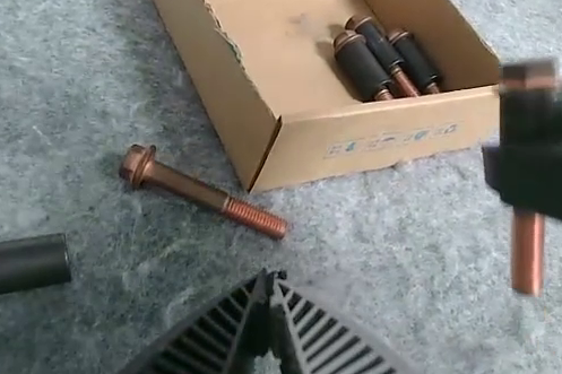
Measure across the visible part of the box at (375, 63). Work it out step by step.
Actual size ≈ 17.0 cm
Endpoints: (184, 63), (498, 63)
Size in the image = 498 - 184 = 314 px
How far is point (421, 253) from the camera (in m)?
0.248
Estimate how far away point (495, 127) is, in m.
0.326
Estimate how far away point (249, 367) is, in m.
0.113
